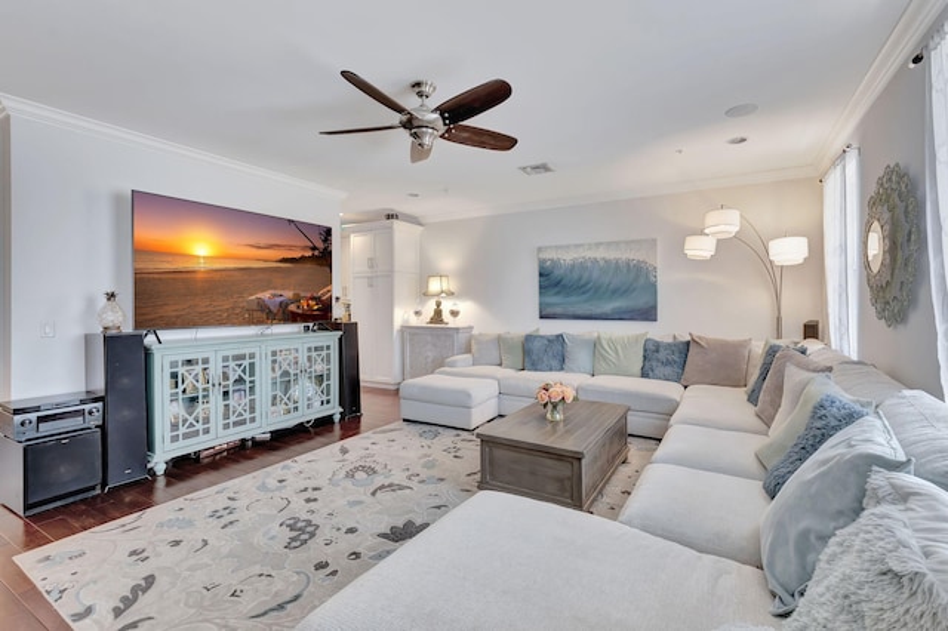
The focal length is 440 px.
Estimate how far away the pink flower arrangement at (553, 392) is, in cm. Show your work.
Edges: (536, 396), (575, 391)
Physical size ≈ 27.4 cm
Size in pixels = sqrt((575 - 536)^2 + (396 - 391)^2) = 39 px
Distance = focal length * physical size / size in pixels = 440 * 27.4 / 39 = 309.1 cm
